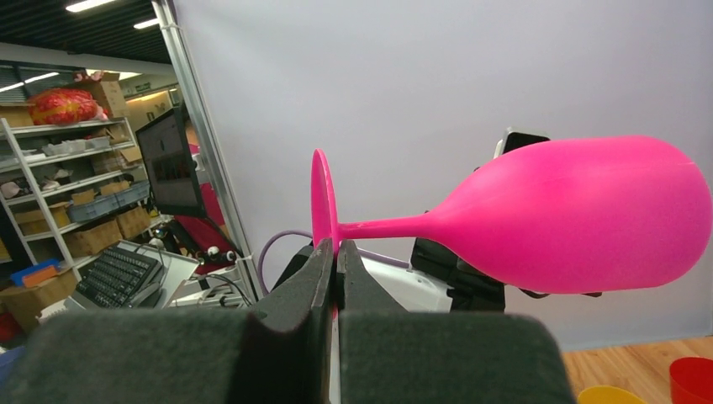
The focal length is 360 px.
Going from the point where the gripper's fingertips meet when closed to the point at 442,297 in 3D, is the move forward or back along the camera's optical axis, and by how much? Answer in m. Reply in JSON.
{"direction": "forward", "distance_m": 0.279}

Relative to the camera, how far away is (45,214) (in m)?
3.400

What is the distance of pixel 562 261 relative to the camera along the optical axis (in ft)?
0.509

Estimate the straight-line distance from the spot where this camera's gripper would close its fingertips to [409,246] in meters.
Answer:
0.694

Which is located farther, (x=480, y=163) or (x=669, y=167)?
(x=480, y=163)

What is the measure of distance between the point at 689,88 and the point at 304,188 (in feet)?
2.542

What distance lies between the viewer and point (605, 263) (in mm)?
152

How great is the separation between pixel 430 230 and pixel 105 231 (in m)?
4.578

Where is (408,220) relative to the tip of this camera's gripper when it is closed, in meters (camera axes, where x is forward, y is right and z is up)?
(0.021, 0.032, 0.010)

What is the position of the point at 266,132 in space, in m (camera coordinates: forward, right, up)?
(0.789, -0.188, 0.147)

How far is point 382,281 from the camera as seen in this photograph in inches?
18.05

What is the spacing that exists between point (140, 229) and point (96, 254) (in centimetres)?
53.6

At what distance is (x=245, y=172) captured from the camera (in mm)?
819

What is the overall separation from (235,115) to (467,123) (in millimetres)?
494

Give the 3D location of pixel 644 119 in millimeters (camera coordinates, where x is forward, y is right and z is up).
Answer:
(697, 567, 157)

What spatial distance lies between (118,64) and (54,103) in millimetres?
1068

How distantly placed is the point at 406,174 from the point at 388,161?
0.162 feet

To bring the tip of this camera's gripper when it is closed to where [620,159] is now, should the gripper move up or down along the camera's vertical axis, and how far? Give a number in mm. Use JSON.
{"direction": "up", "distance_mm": 38}

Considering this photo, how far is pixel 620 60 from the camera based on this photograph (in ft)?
2.212

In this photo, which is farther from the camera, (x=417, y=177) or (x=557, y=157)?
(x=417, y=177)

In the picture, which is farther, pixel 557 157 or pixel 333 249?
pixel 557 157

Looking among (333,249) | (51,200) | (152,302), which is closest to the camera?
(333,249)

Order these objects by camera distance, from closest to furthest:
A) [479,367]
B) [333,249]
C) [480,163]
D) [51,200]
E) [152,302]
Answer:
[479,367] < [333,249] < [152,302] < [480,163] < [51,200]

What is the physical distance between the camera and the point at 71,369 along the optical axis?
0.099ft

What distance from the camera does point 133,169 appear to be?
437.7cm

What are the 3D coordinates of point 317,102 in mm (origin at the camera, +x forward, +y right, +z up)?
(758, -75, 205)

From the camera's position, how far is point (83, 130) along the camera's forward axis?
4136 mm
